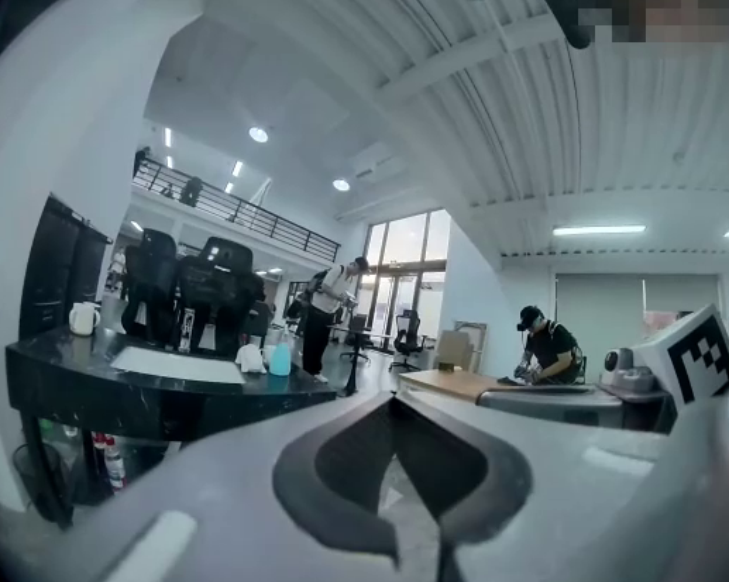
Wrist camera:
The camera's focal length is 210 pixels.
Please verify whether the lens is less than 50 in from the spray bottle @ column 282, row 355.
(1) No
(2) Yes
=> 2
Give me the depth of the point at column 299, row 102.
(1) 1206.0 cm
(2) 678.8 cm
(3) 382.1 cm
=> 3
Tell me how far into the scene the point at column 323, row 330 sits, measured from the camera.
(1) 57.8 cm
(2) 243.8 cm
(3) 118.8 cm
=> 2
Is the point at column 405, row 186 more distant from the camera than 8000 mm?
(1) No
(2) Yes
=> 1
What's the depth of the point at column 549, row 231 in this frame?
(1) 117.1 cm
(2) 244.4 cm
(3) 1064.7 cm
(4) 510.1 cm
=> 2
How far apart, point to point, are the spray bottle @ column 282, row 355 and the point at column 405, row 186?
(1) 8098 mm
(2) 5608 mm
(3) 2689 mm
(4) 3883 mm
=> 2
